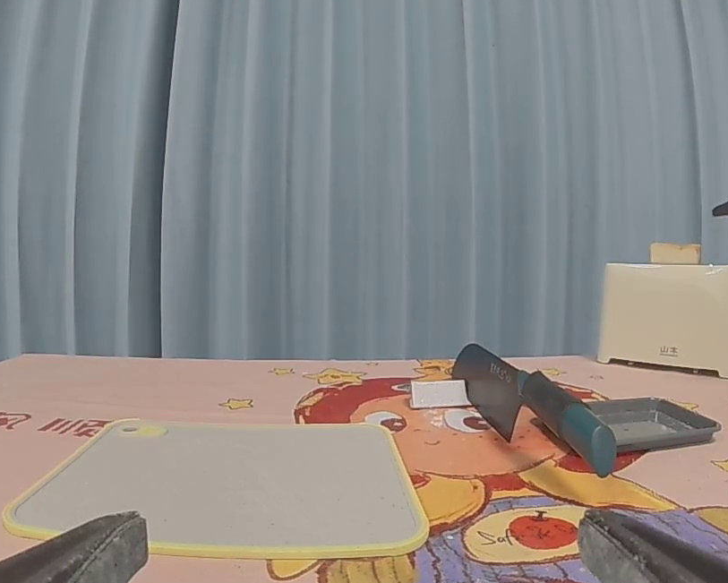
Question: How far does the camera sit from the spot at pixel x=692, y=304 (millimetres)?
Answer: 587 millimetres

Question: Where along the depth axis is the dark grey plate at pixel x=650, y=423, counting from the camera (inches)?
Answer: 16.3 inches

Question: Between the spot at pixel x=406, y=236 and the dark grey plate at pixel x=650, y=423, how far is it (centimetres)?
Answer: 84.3 centimetres

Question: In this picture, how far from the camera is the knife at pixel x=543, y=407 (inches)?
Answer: 12.6 inches

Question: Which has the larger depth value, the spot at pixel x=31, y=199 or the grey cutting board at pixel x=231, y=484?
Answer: the spot at pixel x=31, y=199

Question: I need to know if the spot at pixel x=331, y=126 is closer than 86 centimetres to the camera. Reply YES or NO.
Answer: NO

